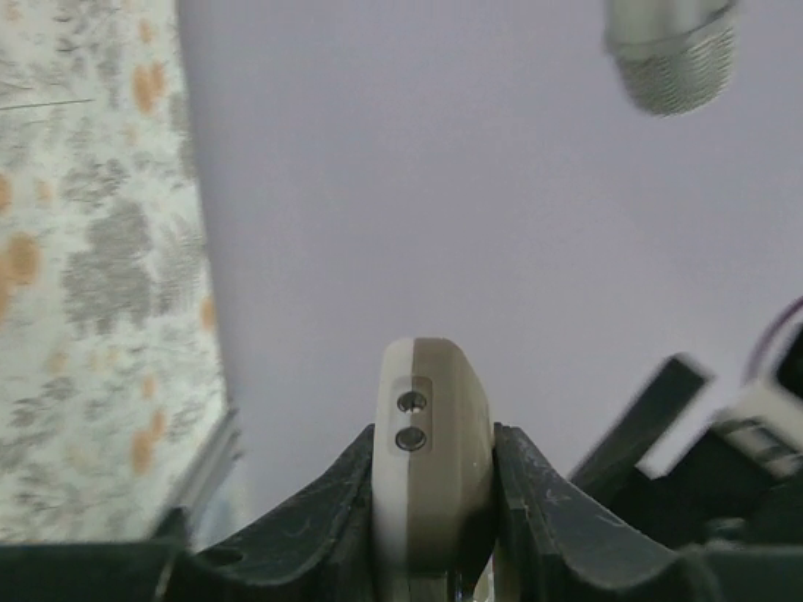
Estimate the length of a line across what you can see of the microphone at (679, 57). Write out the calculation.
Physical size ≈ 4.4 cm
Edge pixels: (614, 57), (733, 57)
Apparent size = 733 - 614 = 119 px
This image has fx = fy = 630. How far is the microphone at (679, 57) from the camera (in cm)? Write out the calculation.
Distance = focal length · physical size / apparent size = 630 · 4.4 / 119 = 23.3 cm
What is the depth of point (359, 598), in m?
0.084
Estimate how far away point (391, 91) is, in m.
0.669
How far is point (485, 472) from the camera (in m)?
0.110
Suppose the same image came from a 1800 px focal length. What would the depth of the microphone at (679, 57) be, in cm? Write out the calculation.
Distance = focal length · physical size / apparent size = 1800 · 4.4 / 119 = 66.6 cm
